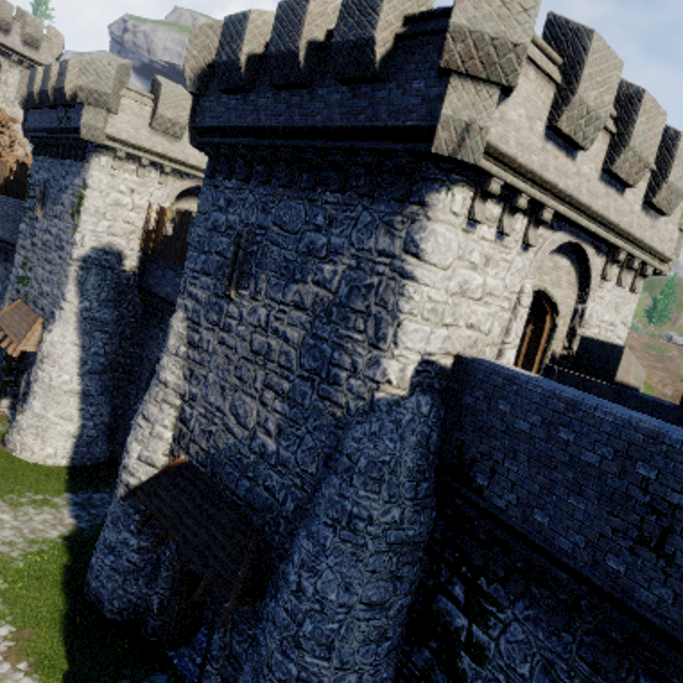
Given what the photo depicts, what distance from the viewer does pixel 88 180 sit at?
25.8 m

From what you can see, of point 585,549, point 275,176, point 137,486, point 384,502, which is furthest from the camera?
point 137,486

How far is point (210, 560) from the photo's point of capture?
13.6 m

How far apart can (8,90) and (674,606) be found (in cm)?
5452

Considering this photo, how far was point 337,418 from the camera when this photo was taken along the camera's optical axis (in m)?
12.0

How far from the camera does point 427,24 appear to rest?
10.6 meters

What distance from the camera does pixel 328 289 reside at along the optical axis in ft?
41.8

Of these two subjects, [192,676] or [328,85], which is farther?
[192,676]

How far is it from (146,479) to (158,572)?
2.73 m

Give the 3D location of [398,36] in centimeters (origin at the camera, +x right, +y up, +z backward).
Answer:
(115, 579, -1107)

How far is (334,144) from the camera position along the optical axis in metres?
12.5

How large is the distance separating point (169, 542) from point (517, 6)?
618 inches

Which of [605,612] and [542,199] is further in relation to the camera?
[542,199]

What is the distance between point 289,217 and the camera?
14.2 m

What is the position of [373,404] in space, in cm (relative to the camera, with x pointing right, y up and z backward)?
(68, -124, -1128)

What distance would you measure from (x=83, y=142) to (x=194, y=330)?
1366cm

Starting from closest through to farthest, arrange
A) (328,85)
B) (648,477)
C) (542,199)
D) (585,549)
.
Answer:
(648,477) < (585,549) < (542,199) < (328,85)

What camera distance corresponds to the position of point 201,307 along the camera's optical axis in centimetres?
1701

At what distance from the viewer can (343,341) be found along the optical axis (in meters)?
12.2

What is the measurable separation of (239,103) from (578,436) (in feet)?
39.7

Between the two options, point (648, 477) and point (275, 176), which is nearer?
point (648, 477)

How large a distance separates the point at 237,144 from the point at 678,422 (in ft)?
41.6

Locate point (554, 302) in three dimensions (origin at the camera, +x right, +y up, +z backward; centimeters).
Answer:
(550, 101, -1420)
